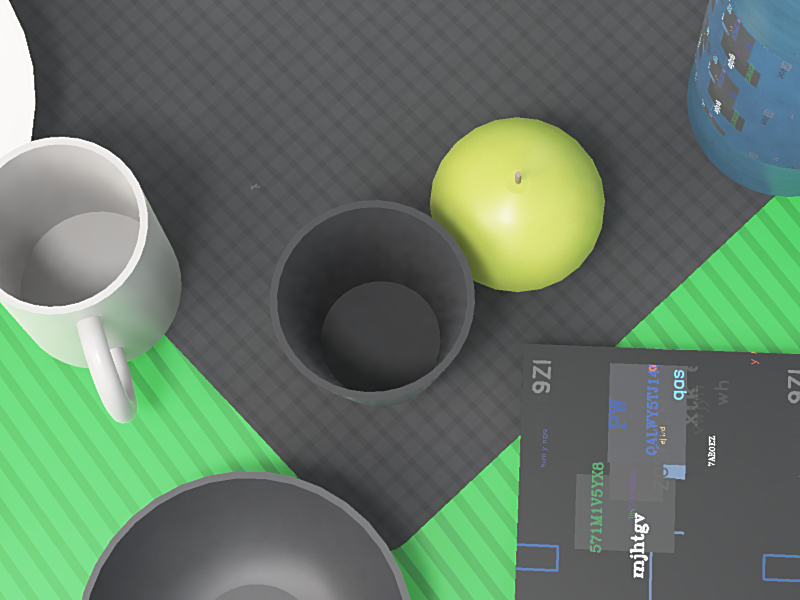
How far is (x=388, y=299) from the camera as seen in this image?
0.963 metres

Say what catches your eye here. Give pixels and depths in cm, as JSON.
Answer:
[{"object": "cup", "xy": [372, 301], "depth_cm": 96.3}]

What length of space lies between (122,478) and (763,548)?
10.67 inches

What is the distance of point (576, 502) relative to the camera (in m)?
0.931

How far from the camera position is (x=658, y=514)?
92.8 cm

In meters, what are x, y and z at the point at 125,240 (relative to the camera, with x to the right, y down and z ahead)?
(-0.119, -0.026, 0.974)

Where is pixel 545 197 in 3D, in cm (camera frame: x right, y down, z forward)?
(5.9, -4.1, 90.7)

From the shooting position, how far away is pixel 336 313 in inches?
37.90

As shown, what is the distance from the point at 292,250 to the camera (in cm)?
89.6

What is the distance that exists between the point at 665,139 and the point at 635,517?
0.169 metres

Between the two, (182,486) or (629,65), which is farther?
(629,65)

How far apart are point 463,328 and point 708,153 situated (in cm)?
15.8

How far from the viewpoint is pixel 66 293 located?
0.970 m

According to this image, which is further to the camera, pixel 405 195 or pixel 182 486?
pixel 405 195

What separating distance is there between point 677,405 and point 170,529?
21.7 centimetres

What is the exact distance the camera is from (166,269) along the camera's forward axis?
0.929 m

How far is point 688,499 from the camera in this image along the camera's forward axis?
3.049ft
